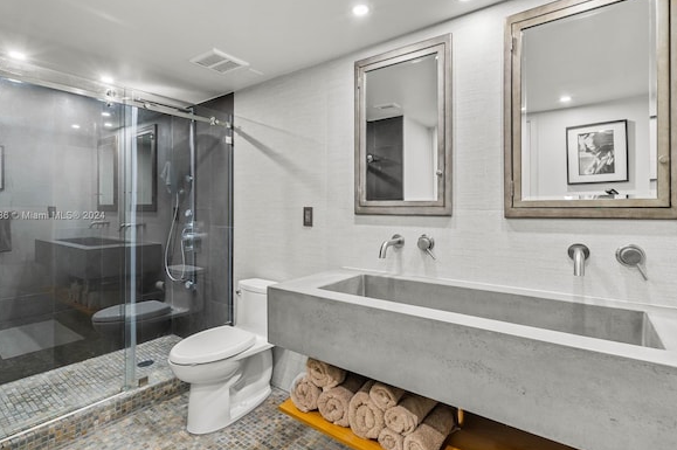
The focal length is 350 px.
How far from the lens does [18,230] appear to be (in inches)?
77.2

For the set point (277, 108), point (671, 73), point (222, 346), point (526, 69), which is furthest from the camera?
point (277, 108)

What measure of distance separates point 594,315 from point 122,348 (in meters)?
2.62

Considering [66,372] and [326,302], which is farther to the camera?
[66,372]

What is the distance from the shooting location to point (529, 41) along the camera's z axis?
1524 mm

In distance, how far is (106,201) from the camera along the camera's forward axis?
2.25 meters

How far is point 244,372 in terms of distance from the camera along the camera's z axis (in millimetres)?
2309

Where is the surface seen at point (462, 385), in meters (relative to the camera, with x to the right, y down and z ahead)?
(0.37, 0.48, 1.08)

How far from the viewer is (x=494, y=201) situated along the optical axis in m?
1.63

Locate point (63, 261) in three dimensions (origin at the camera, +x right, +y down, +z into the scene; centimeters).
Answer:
(-176, 23, 221)

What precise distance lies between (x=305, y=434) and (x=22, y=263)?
1909 mm

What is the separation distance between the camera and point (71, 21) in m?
1.69

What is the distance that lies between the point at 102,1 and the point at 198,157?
1.28 meters

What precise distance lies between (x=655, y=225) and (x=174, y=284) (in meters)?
2.86

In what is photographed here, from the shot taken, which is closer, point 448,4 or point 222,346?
point 448,4

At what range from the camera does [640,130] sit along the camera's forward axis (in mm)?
1325

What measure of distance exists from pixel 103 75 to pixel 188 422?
2318mm

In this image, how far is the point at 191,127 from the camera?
2.69 m

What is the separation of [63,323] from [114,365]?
1.39ft

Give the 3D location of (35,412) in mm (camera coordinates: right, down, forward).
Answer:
(-1609, 992, 1851)

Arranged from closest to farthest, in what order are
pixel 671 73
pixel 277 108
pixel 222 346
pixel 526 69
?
pixel 671 73
pixel 526 69
pixel 222 346
pixel 277 108

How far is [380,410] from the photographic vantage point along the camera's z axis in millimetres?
1386
